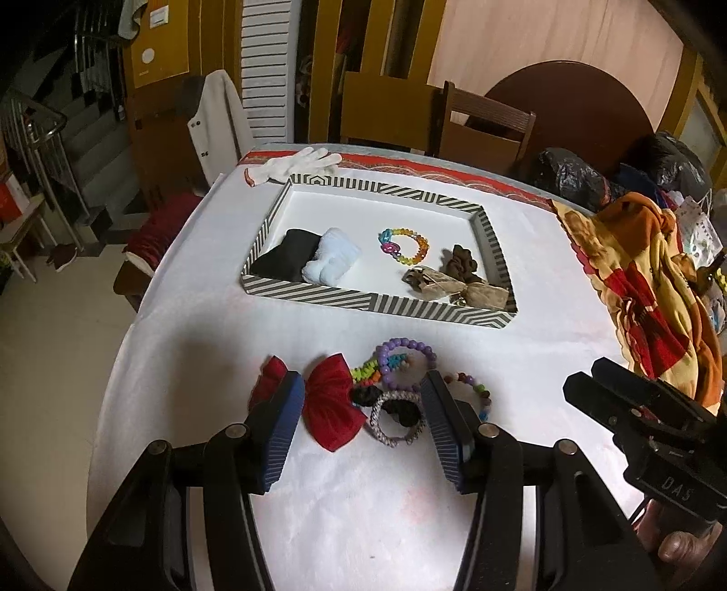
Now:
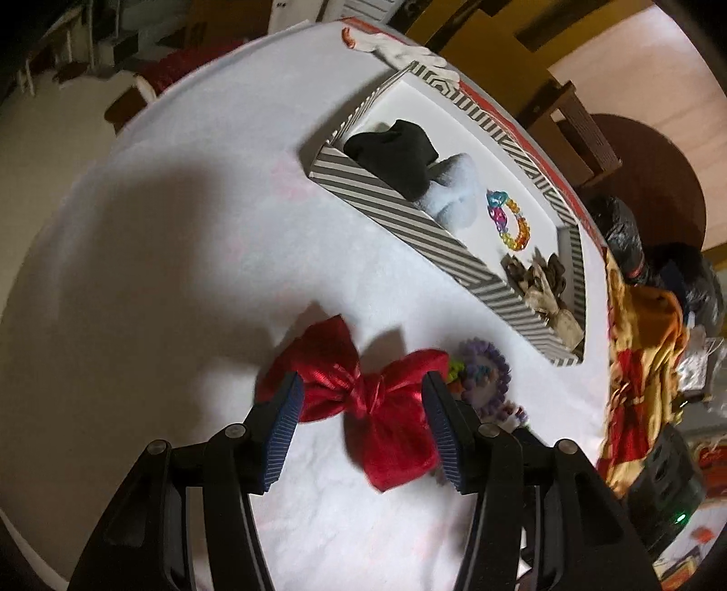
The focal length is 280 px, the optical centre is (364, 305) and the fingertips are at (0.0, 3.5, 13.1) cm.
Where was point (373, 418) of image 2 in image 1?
[309, 406]
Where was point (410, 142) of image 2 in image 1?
[284, 249]
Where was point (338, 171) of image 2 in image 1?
[256, 284]
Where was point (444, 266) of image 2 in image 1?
[341, 305]
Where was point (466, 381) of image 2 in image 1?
[381, 370]
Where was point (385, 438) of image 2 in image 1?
[319, 416]
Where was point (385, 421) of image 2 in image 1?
[316, 405]
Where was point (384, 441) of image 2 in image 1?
[319, 418]
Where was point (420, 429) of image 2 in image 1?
[344, 407]
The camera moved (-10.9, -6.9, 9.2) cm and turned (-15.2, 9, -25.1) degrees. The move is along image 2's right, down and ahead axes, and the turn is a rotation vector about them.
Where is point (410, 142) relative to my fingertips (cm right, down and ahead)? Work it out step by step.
Same point in image 1: (284, 249)
Lens distortion: too large to triangulate
Depth by eye ≈ 15.6 cm
Right of the camera ≈ 3.0 cm
Down from the camera ≈ -10.4 cm
Offset = (right, down, depth) - fingertips = (3.0, -10.4, 15.6) - (0.0, 3.5, 13.1) = (3.0, -13.9, 2.5) cm
Would closing now pinch that exact spot? no
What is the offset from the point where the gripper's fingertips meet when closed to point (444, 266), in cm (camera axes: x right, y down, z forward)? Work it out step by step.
Same point in image 1: (341, 305)
Lens distortion: small
Corrected for the turn = (341, 305) rotated by (15.2, -9, 25.1) degrees = (314, 210)
Shift in x = 314 - 444 = -130 px
Pixels from centre = 314 - 364 = -50 px
Depth = (focal length * move right - pixels from centre * move ahead) / shift = (280 * (-10.9) - (-50) * 9.2) / (-130) = (-3052 - (-460)) / (-130) = -2592 / (-130) = 19.9 cm
Right of the camera ≈ 5.9 cm
Down from the camera ≈ -2.8 cm
Offset = (right, down, depth) - fingertips = (5.9, -2.8, 19.9) - (0.0, 3.5, 13.1) = (5.9, -6.3, 6.8) cm
Would closing now pinch that exact spot? no
